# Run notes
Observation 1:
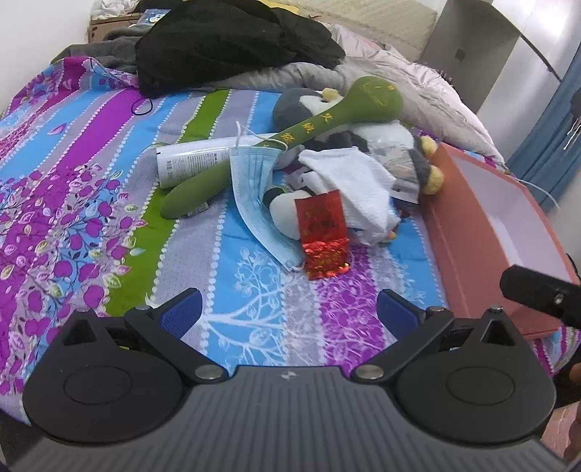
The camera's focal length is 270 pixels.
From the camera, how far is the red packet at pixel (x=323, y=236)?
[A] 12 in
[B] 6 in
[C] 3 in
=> A
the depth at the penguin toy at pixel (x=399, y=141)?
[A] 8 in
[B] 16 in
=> B
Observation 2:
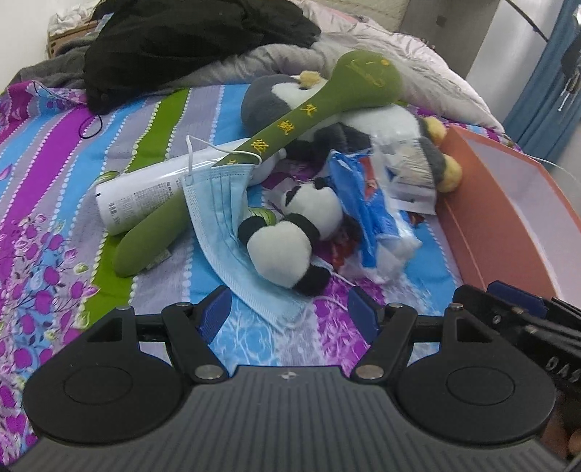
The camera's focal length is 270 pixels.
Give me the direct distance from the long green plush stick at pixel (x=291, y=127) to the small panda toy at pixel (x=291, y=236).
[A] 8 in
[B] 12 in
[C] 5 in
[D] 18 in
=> C
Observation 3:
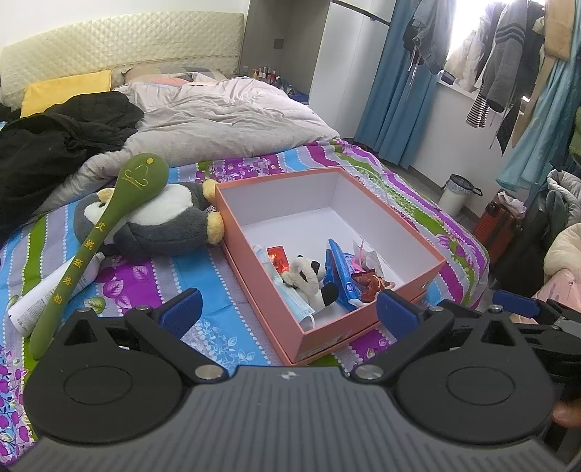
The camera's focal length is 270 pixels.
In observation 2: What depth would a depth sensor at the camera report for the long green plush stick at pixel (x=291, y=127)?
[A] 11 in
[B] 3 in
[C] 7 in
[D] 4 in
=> A
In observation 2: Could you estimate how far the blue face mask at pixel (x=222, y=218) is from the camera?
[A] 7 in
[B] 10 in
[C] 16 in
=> B
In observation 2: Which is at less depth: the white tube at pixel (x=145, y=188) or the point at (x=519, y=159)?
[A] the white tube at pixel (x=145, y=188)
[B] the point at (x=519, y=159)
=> A
